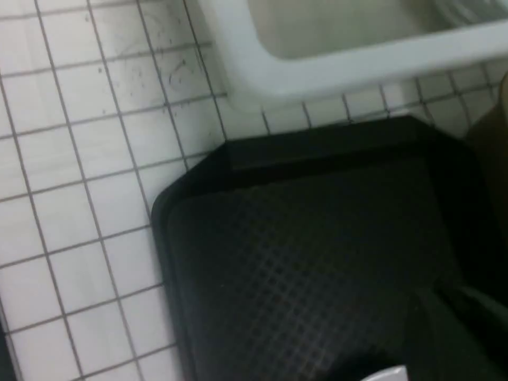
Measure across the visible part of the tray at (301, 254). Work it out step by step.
Physical span: about 30.5 cm
Edge pixels: (164, 287), (492, 218)
Span in pixels = sqrt((492 - 164)^2 + (287 - 218)^2) = 335 px
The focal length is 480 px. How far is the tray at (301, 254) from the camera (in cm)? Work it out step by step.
Depth = focal length * physical span / span in pixels = 480 * 30.5 / 335 = 43.7 cm
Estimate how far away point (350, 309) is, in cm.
41.2
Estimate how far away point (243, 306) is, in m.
0.387
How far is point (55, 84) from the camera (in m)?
0.381
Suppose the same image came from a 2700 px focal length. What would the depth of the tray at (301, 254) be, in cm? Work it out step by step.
Depth = focal length * physical span / span in pixels = 2700 * 30.5 / 335 = 245.8 cm
